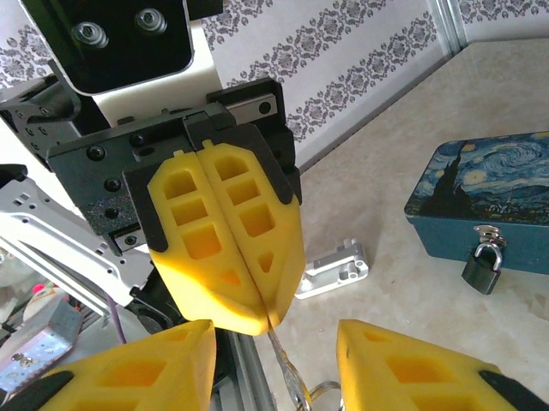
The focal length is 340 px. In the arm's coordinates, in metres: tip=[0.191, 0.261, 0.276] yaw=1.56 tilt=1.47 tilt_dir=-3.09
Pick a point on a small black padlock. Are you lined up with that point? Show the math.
Small black padlock: pixel (482, 265)
Going straight down, the gripper lands at: (276, 336)
Error right in the picture ~ 0.096 m
Error up in the picture ~ 0.188 m
Picture right, in the arm's axes = (cos(yaw), sin(yaw)) = (cos(1.56), sin(1.56)) = (0.011, 1.000)
Picture up, in the arm's axes = (-sin(yaw), cos(yaw)) = (-1.000, 0.011)
Move = error right * picture right + error up * picture up = 0.096 * (0.011, 1.000) + 0.188 * (-1.000, 0.011) = (-0.187, 0.098) m
Target = tip + move = (0.191, 0.261) + (-0.187, 0.098) = (0.004, 0.359) m
Length of the move = sqrt((-0.187)**2 + 0.098**2) = 0.211 m
Lined up (within 0.02 m)? 0.211 >= 0.02, so no
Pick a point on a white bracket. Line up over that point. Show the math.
White bracket: pixel (334, 268)
Going straight down, the gripper lands at: (276, 336)
Error right in the picture ~ -0.054 m, after correcting for the viewing angle (in raw pixels, the point is right of the landing spot)
Error up in the picture ~ 0.279 m
Picture right, in the arm's axes = (cos(yaw), sin(yaw)) = (cos(1.56), sin(1.56)) = (0.011, 1.000)
Picture up, in the arm's axes = (-sin(yaw), cos(yaw)) = (-1.000, 0.011)
Move = error right * picture right + error up * picture up = -0.054 * (0.011, 1.000) + 0.279 * (-1.000, 0.011) = (-0.280, -0.051) m
Target = tip + move = (0.191, 0.261) + (-0.280, -0.051) = (-0.089, 0.210) m
Length of the move = sqrt((-0.280)**2 + (-0.051)**2) = 0.285 m
Lined up to begin with (within 0.02 m)? 0.285 >= 0.02, so no
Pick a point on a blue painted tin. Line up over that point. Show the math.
Blue painted tin: pixel (480, 193)
Going straight down, the gripper lands at: (276, 336)
Error right in the picture ~ 0.129 m
Error up in the picture ~ 0.230 m
Picture right, in the arm's axes = (cos(yaw), sin(yaw)) = (cos(1.56), sin(1.56)) = (0.011, 1.000)
Picture up, in the arm's axes = (-sin(yaw), cos(yaw)) = (-1.000, 0.011)
Move = error right * picture right + error up * picture up = 0.129 * (0.011, 1.000) + 0.230 * (-1.000, 0.011) = (-0.229, 0.132) m
Target = tip + move = (0.191, 0.261) + (-0.229, 0.132) = (-0.038, 0.393) m
Length of the move = sqrt((-0.229)**2 + 0.132**2) = 0.264 m
Lined up to begin with (within 0.02 m)? 0.264 >= 0.02, so no
